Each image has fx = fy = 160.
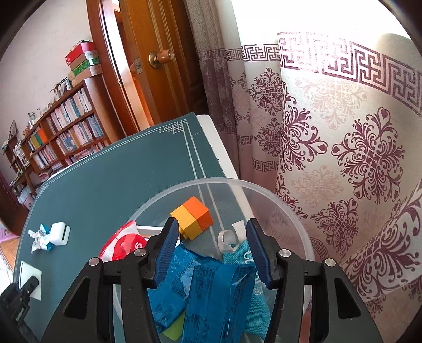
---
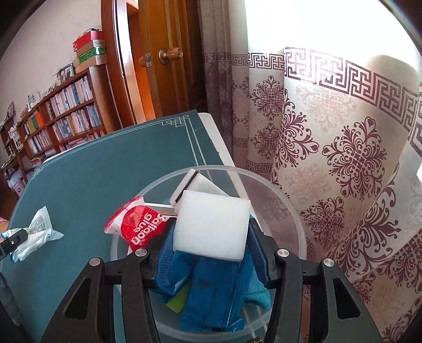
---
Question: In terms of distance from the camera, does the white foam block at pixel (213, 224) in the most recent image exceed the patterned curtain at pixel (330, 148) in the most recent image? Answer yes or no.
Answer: No.

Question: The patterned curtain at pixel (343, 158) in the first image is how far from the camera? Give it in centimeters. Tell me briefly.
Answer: About 17.2 cm from the camera.

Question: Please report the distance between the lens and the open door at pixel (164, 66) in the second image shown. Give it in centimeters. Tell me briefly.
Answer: About 48.1 cm.

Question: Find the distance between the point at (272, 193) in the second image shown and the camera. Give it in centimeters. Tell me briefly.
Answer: Roughly 20.2 cm from the viewpoint.

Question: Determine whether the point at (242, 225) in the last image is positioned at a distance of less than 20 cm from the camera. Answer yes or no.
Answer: Yes.

